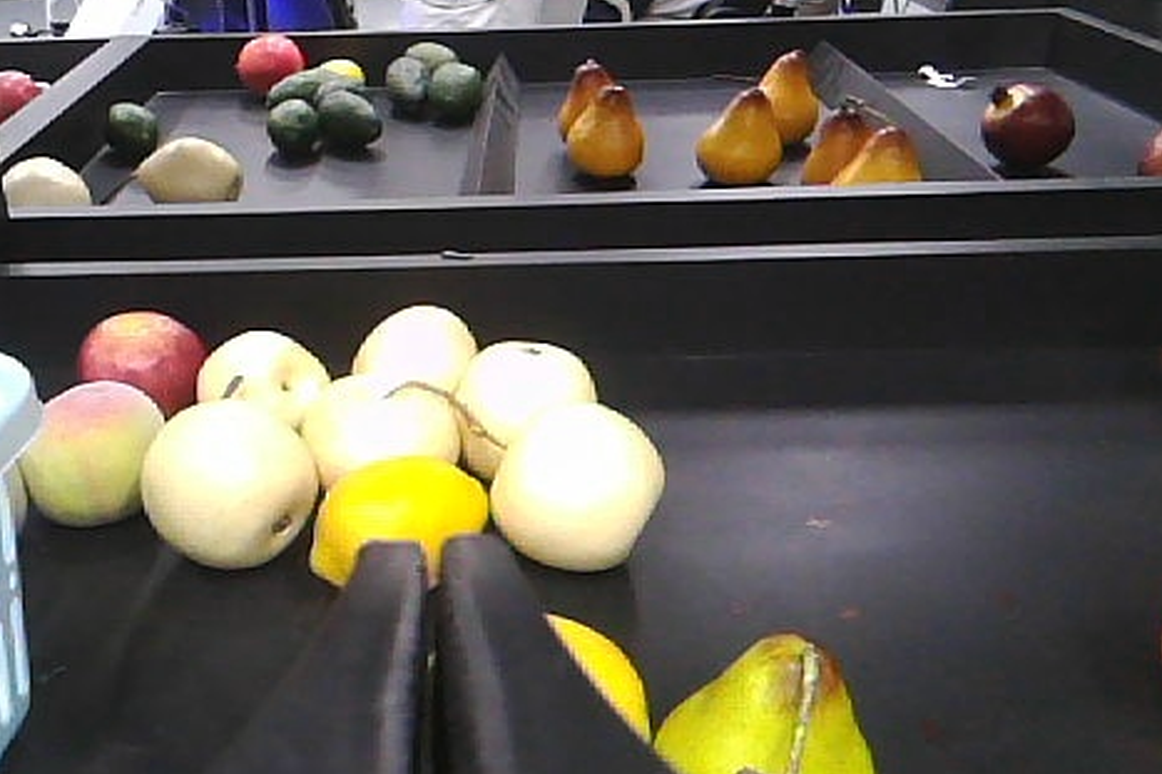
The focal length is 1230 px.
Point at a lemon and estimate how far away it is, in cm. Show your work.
Location: (396, 508)
Opposite edges: (317, 523), (489, 513)
Apparent size = sqrt((489 - 317)^2 + (523 - 513)^2) = 172 px
Real size ≈ 8.3 cm
Distance from the camera = focal length * real size / apparent size = 1230 * 8.3 / 172 = 59.4 cm
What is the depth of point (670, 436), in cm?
73.2
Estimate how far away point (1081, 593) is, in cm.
57.9
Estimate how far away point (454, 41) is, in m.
1.565
